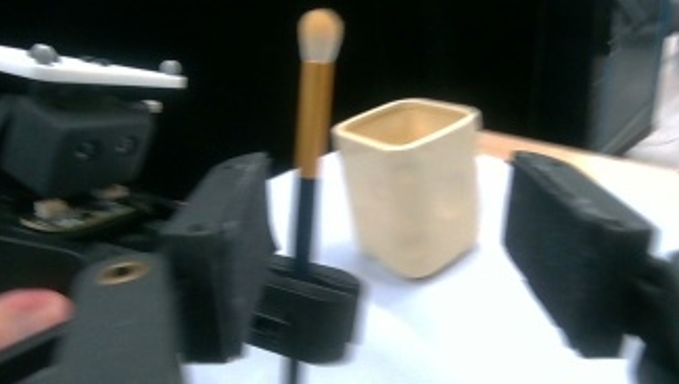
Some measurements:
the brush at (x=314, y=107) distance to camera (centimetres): 14.3
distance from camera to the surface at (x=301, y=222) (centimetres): 14.6
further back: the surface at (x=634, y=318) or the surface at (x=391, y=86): surface at (x=391, y=86)
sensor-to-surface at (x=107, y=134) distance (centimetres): 18.1
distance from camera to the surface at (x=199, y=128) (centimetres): 80.3
